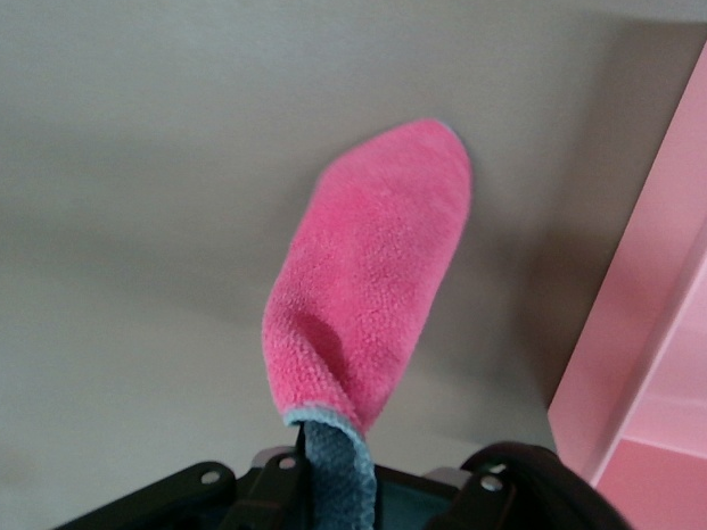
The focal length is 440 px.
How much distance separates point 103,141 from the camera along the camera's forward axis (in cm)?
33.7

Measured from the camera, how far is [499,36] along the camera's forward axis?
0.925ft

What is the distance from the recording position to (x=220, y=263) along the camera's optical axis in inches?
14.04

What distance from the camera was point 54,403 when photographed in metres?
0.426

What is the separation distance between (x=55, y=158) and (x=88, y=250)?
3.02 inches

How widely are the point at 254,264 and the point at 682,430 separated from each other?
1.222ft

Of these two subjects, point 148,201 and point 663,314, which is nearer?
point 663,314

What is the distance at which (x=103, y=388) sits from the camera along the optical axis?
1.356 feet

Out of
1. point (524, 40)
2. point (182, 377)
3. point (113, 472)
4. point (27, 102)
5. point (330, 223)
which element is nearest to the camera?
point (330, 223)

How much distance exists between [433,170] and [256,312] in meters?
0.185

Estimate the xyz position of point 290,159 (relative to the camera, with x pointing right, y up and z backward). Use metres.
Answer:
(-0.046, 0.077, -0.324)

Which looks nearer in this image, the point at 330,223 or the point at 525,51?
the point at 330,223

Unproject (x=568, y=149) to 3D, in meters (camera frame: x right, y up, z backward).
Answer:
(0.146, 0.079, -0.298)

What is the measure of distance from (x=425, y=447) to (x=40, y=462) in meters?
0.398

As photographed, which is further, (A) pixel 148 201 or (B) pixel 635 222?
(A) pixel 148 201

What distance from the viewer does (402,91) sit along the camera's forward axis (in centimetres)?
29.9

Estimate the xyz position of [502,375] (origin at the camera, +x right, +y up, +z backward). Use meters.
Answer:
(0.122, -0.091, -0.357)

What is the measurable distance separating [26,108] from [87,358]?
0.218 meters

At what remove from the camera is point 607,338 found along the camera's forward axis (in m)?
0.294

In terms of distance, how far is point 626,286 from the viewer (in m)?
0.286

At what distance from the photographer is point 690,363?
335 millimetres

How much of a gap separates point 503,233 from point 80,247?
1.125ft

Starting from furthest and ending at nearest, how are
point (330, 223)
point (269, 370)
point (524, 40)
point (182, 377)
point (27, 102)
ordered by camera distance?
1. point (182, 377)
2. point (27, 102)
3. point (524, 40)
4. point (330, 223)
5. point (269, 370)
